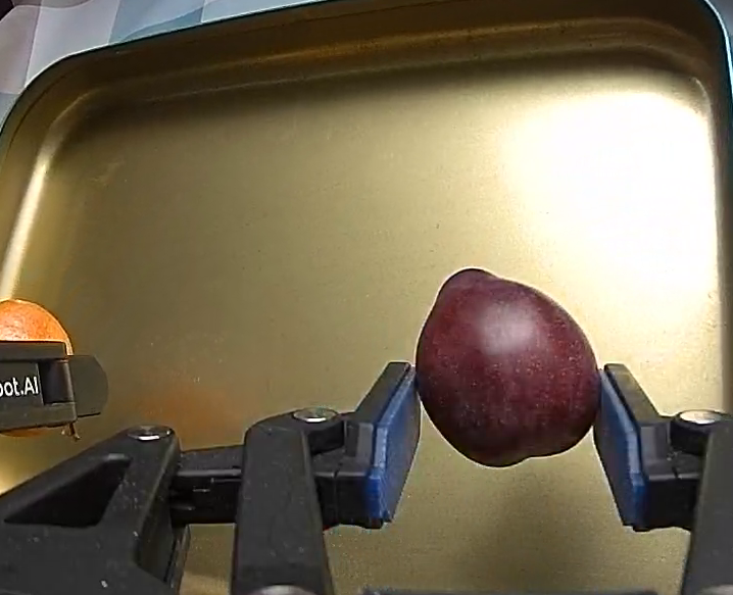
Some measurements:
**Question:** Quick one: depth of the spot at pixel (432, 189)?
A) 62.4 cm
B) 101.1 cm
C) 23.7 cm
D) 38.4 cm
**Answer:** C) 23.7 cm

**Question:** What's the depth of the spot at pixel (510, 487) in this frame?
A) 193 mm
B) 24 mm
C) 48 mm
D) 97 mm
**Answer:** A) 193 mm

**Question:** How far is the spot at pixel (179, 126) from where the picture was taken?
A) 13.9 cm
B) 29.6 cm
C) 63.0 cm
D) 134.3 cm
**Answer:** B) 29.6 cm

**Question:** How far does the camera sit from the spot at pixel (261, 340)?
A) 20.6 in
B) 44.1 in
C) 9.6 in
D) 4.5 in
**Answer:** C) 9.6 in

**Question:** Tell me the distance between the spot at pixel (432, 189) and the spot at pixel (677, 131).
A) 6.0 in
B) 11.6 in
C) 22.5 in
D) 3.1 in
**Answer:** D) 3.1 in

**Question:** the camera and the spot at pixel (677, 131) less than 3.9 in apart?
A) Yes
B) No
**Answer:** B) No

